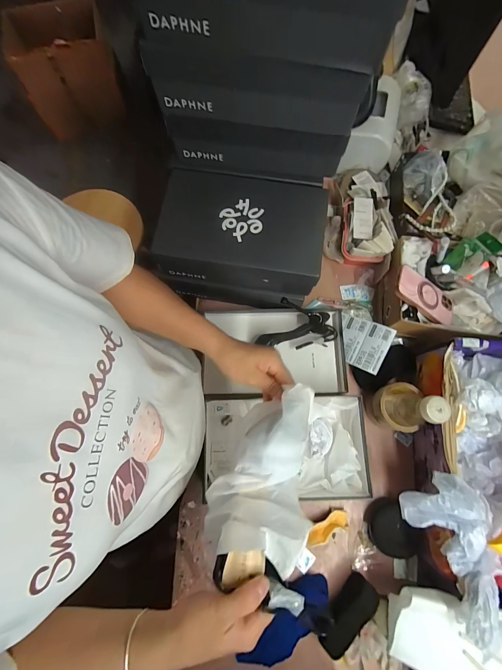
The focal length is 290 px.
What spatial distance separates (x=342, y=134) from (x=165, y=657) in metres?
0.68

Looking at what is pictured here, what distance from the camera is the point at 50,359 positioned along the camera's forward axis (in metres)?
0.22

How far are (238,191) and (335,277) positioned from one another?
1.015 feet

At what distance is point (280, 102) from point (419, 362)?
53.2 cm

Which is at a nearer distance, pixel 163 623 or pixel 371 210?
pixel 163 623

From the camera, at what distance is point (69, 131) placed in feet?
5.14

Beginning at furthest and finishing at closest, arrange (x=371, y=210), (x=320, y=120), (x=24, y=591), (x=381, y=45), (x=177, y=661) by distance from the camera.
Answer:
(x=371, y=210) > (x=320, y=120) > (x=381, y=45) > (x=177, y=661) > (x=24, y=591)

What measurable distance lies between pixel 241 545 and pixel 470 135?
862 millimetres

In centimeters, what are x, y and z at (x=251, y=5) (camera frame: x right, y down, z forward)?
(0.1, -36.7, 32.9)

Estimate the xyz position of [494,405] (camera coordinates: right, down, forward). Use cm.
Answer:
(37.5, 10.8, 45.5)

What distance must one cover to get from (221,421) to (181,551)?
0.827 ft

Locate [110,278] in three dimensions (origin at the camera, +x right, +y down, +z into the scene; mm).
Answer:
(-171, -68, 360)

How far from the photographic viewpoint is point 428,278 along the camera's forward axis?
598 mm

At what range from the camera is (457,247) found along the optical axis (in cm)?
58.8

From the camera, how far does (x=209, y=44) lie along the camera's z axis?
36.1cm

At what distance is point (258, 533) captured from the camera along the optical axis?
0.30m

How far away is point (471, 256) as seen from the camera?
0.55 meters

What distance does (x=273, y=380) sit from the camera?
39.7 cm

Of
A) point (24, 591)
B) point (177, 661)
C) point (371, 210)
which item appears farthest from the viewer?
point (371, 210)

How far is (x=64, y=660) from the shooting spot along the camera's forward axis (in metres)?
0.28

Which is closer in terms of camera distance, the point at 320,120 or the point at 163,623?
the point at 163,623

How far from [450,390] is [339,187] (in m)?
0.53

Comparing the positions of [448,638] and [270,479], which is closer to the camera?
[270,479]
